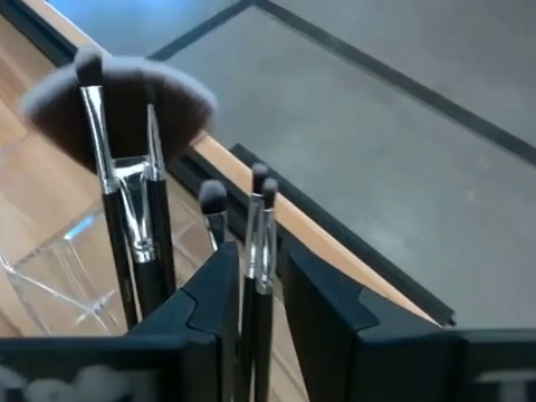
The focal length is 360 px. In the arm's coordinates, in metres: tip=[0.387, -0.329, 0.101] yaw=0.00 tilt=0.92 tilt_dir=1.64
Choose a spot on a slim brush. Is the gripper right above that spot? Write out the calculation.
Slim brush: at (259, 241)
Where the gripper would land: (266, 270)
Offset right in the image ~ -0.002 m
Offset up in the image ~ 0.008 m
Image right, in the arm's axes = (cos(yaw), sin(yaw)) = (cos(0.00), sin(0.00)) = (1.000, 0.000)
Image up, in the arm's axes = (-sin(yaw), cos(yaw)) = (0.000, 1.000)
Move = offset right * image right + offset up * image up = -0.002 * (1.000, 0.000) + 0.008 * (0.000, 1.000) = (-0.002, 0.008) m
Goal = tip + move = (0.387, -0.329) + (-0.002, 0.008) = (0.385, -0.321) m
Distance to move = sqrt((-0.002)**2 + 0.008**2) = 0.008 m
Lined up (within 0.02 m)? 0.008 < 0.02, so yes
